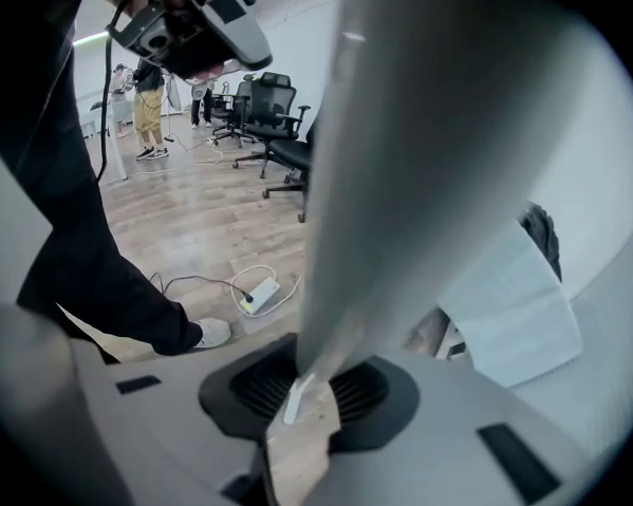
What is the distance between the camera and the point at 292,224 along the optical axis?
114.3cm

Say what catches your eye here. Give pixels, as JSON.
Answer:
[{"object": "grey end cap", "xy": [428, 139]}]

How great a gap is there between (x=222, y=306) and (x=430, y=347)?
1.192 m

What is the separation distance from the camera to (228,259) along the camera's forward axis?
803 millimetres

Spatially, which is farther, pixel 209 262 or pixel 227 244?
pixel 227 244

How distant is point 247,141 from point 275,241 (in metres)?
2.245

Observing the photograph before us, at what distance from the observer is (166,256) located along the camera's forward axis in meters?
0.678

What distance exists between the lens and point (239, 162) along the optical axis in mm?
1600

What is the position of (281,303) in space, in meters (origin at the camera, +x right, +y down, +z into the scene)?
(-0.169, 0.246, 0.741)

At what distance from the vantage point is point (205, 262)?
29.28 inches

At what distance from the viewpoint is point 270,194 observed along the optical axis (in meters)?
1.314

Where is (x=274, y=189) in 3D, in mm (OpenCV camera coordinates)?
(-341, -514, 1215)

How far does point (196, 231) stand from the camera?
0.842 metres

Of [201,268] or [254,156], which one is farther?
[254,156]

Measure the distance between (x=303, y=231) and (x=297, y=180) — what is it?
59.4 cm

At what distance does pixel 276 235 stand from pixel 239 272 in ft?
1.174

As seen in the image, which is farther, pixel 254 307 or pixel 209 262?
pixel 209 262

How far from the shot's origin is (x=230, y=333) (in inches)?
22.90
